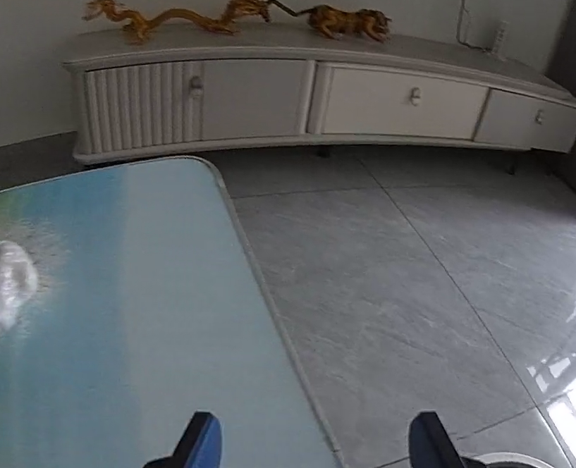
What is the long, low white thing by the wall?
A cabinet with drawers
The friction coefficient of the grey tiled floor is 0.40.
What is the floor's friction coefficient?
The floor's friction coefficient is 0.40.
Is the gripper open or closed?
Open
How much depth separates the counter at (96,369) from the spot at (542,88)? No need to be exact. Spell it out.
forty-three inches
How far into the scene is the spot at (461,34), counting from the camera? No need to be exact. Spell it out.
fifty-seven inches
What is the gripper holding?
Nothing
